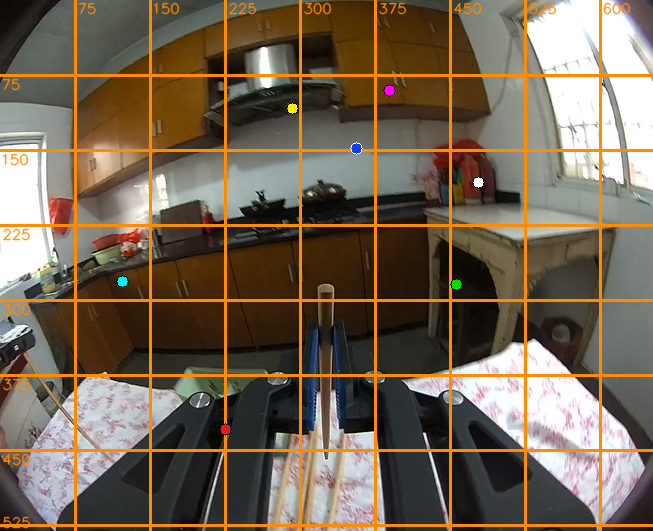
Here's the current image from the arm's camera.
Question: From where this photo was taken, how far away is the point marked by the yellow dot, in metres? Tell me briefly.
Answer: Estimated at 1.51 meters.

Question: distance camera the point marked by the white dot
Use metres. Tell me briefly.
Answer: Around 1.44 meters.

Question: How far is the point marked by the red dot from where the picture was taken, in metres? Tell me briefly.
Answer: 0.06 meters, roughly.

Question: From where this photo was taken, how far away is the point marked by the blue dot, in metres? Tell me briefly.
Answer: 1.74 meters, roughly.

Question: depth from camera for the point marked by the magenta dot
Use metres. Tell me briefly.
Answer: 1.28 meters, roughly.

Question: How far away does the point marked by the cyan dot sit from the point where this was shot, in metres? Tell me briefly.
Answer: Close to 1.38 meters.

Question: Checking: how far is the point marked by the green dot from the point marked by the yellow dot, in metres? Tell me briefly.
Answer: It's about 1.54 meters.

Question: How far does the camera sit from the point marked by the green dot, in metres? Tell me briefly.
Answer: 1.14 meters or so.

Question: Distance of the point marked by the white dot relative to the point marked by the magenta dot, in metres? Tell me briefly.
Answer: I'd say 0.86 meters.

